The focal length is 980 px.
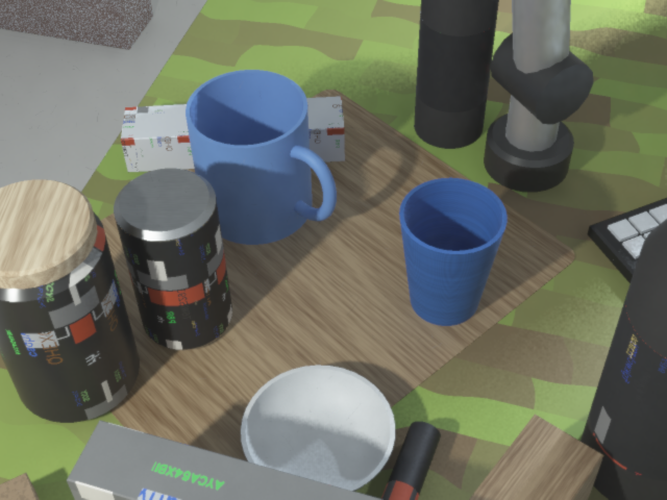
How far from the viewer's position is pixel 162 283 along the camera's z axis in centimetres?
64.0

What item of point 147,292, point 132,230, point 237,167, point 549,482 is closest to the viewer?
point 549,482

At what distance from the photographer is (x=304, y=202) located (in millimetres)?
767

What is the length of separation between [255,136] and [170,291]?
0.199 m

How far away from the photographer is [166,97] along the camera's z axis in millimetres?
893

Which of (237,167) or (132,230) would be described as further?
(237,167)

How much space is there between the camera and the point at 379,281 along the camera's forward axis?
29.09 inches

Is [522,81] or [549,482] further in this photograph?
[522,81]

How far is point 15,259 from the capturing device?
0.553 meters

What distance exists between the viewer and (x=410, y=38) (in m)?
0.947

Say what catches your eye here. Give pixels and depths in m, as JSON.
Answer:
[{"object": "jar", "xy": [50, 298], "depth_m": 0.562}, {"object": "battery", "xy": [413, 463], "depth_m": 0.612}, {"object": "can", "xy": [175, 256], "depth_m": 0.622}, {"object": "bowl", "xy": [320, 426], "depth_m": 0.650}]

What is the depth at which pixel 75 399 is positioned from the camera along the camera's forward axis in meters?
0.634

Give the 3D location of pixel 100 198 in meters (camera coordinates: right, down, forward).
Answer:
(-0.192, -0.043, 0.806)

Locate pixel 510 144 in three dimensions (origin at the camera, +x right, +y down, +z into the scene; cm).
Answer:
(14.1, -8.5, 78.9)

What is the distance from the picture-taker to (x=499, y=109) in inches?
34.33

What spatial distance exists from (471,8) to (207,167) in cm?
23.0

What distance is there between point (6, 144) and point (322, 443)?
1366mm

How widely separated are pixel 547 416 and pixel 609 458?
71 mm
